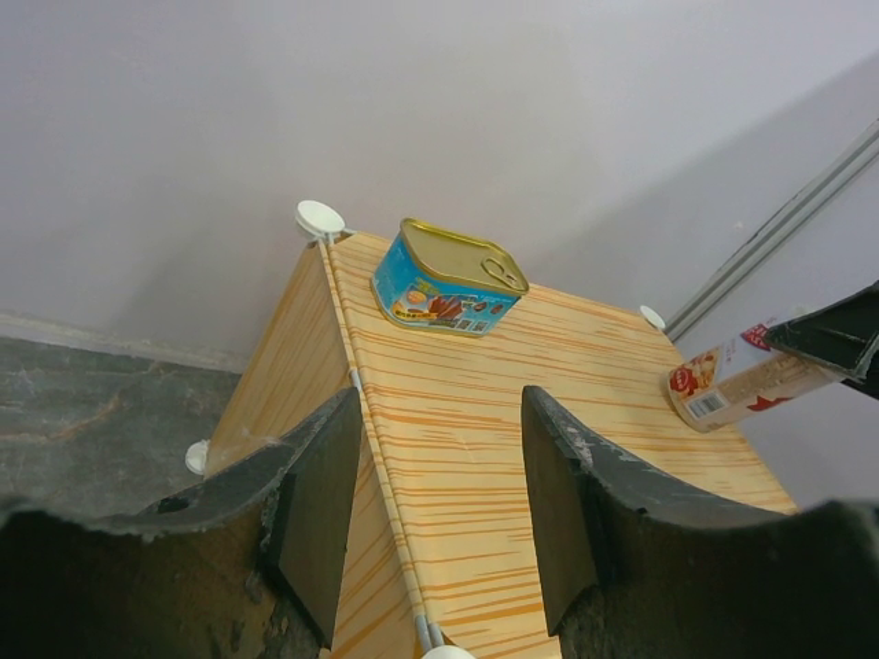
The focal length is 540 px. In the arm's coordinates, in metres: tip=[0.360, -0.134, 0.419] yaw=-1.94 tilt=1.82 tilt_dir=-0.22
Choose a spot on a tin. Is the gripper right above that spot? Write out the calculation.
Tin: pixel (441, 280)
Spot straight below the gripper: (295, 580)
Gap right in the image ≈ 0.031 m
Gap up in the image ≈ 0.175 m
Image right, in the arm's axes = (cos(yaw), sin(yaw)) = (cos(-1.94), sin(-1.94)) = (-0.361, -0.933)
Image up, in the arm's axes = (-sin(yaw), cos(yaw)) = (0.933, -0.361)
Move = gap right · image right + gap up · image up = 0.031 · (-0.361, -0.933) + 0.175 · (0.933, -0.361) = (0.152, -0.092) m
Target = tip + move = (0.360, -0.134) + (0.152, -0.092) = (0.512, -0.226) m
Distance to move = √(0.152² + (-0.092)²) = 0.178 m
Lined up (within 0.02 m)? 0.178 ≥ 0.02, so no
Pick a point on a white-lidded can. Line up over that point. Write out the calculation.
White-lidded can: pixel (739, 378)
Spot straight below the gripper: (295, 580)
Gap right in the image ≈ 0.292 m
Gap up in the image ≈ 0.216 m
Image right, in the arm's axes = (cos(yaw), sin(yaw)) = (cos(-1.94), sin(-1.94)) = (-0.361, -0.933)
Image up, in the arm's axes = (-sin(yaw), cos(yaw)) = (0.933, -0.361)
Move = gap right · image right + gap up · image up = 0.292 · (-0.361, -0.933) + 0.216 · (0.933, -0.361) = (0.096, -0.350) m
Target = tip + move = (0.360, -0.134) + (0.096, -0.350) = (0.456, -0.484) m
Distance to move = √(0.096² + (-0.350)²) = 0.363 m
Already lined up (within 0.02 m)? 0.363 ≥ 0.02, so no
